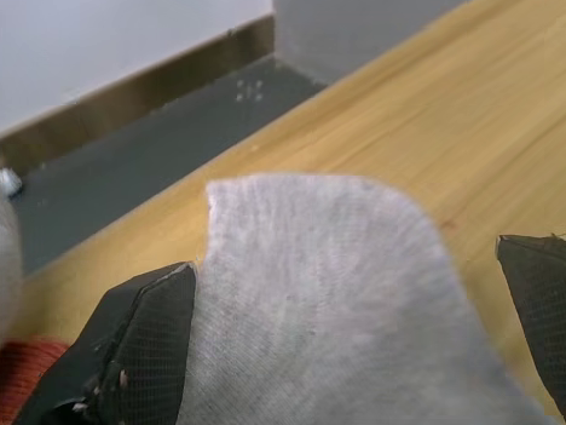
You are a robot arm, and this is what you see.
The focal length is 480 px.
depth diff point x=140, y=229 - point x=218, y=359 (mm): 40
point x=98, y=241 z distance from camera (mm): 142
range to point x=253, y=269 (mm): 117
farthest of point x=345, y=366 and point x=134, y=263: point x=134, y=263
point x=549, y=1 camera distance (mm): 226
d(point x=140, y=229, point x=98, y=241) (mm): 13
point x=549, y=1–point x=253, y=269 distance (mm): 211
